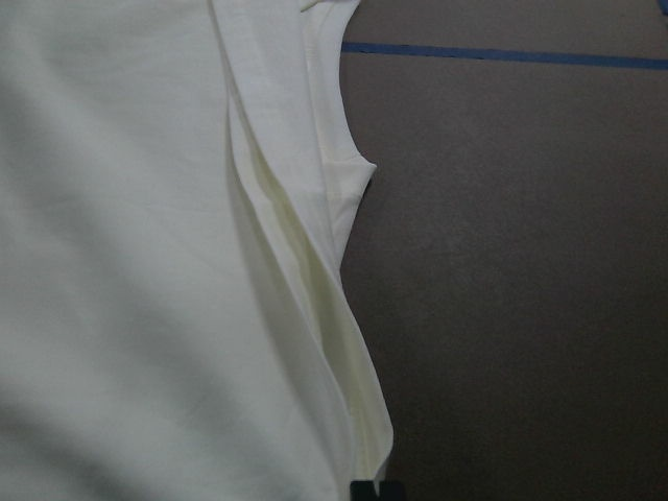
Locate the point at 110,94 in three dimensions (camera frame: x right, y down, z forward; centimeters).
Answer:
(-13.9, -9.5, 29.7)

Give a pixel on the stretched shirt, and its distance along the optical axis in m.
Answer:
[158, 262], 0.238 m

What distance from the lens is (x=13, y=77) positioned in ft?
0.99

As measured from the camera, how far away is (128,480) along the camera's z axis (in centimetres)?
19.1

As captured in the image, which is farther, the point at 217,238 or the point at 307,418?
the point at 217,238

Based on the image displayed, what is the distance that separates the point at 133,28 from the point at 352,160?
18.9cm

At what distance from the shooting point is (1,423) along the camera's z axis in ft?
0.66

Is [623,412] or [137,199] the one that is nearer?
[623,412]

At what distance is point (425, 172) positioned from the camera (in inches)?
10.70

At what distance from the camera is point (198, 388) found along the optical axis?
8.07 inches

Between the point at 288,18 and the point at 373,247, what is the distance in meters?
0.19

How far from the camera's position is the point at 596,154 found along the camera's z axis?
278 mm

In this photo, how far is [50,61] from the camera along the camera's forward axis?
312mm

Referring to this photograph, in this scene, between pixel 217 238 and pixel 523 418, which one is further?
pixel 217 238

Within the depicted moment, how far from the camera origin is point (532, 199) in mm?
262

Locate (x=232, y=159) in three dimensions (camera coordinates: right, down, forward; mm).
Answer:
(-58, -51, 273)

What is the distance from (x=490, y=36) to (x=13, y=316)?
331 millimetres

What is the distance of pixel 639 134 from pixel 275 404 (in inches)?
10.24
